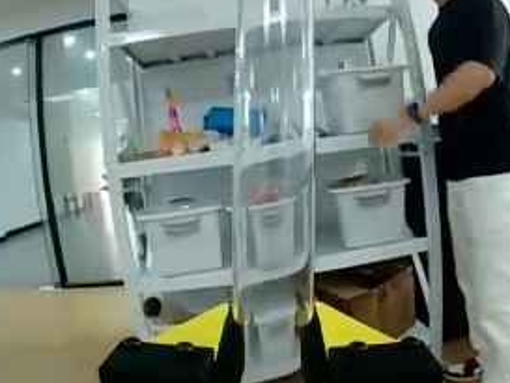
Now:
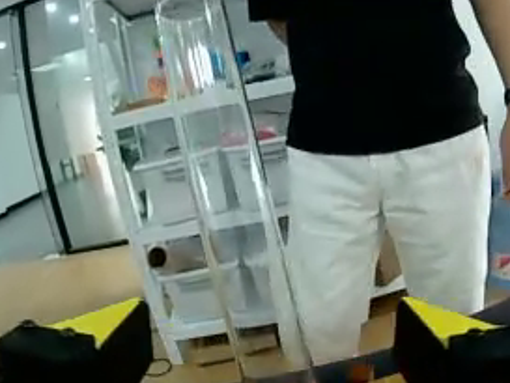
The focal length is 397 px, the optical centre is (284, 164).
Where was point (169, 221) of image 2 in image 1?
[167, 273]
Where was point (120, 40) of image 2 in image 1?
[133, 86]
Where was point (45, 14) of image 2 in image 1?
[63, 47]
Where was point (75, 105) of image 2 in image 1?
[84, 142]
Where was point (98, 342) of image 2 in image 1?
on the gripper
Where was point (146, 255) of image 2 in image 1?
[142, 303]
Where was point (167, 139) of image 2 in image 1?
[174, 190]
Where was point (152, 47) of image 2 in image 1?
[164, 98]
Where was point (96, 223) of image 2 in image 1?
[93, 260]
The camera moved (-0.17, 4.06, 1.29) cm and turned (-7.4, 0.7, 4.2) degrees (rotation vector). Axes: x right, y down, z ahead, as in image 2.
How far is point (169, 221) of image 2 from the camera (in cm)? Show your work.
Match in image 1: (167, 273)
Lens distortion: too large to triangulate
Depth by eye ≈ 134.3 cm
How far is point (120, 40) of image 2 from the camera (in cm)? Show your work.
Match in image 1: (133, 86)
Lens distortion: too large to triangulate
Depth by eye ≈ 164.7 cm
